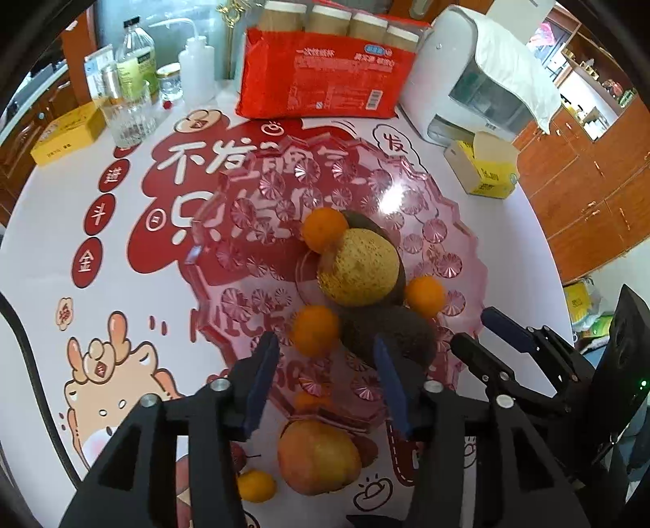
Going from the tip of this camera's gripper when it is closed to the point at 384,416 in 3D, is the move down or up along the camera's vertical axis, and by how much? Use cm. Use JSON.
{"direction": "down", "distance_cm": 6.4}

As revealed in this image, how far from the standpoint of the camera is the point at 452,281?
239 mm

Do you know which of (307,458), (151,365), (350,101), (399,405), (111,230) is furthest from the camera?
(350,101)

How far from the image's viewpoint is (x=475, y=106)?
305 millimetres

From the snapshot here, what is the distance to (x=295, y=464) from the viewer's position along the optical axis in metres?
0.138

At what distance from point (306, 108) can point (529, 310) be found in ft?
1.643

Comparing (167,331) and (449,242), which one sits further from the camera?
(449,242)

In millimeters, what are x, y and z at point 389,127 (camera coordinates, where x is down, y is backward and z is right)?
(-275, -395, 123)

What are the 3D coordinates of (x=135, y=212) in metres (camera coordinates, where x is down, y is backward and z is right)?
(-0.075, -0.230, -0.224)

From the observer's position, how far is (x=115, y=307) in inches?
7.48

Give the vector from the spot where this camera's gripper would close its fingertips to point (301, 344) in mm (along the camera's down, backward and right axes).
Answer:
(18, -54, -17)

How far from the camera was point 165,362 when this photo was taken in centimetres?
18.8

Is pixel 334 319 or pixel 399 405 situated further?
pixel 334 319

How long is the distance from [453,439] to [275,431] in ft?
0.615

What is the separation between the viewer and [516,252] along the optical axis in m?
0.364

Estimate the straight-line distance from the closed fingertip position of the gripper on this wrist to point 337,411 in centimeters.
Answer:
6.0

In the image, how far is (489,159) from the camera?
0.346m

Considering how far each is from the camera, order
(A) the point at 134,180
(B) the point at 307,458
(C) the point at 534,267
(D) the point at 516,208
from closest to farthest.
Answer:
(B) the point at 307,458
(A) the point at 134,180
(C) the point at 534,267
(D) the point at 516,208

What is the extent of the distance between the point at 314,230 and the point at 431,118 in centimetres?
33.0

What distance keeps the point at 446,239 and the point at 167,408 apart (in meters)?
0.282

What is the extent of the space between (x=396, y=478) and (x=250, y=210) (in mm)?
312

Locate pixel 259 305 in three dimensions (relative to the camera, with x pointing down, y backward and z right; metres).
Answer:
(0.025, -0.202, -0.053)

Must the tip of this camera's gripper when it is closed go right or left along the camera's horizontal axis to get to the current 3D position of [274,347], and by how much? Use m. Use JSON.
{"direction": "left", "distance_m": 0.021}

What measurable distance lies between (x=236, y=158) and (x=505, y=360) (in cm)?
46.9

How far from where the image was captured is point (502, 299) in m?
0.311

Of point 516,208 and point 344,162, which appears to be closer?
point 344,162

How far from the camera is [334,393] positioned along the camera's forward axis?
16.5cm
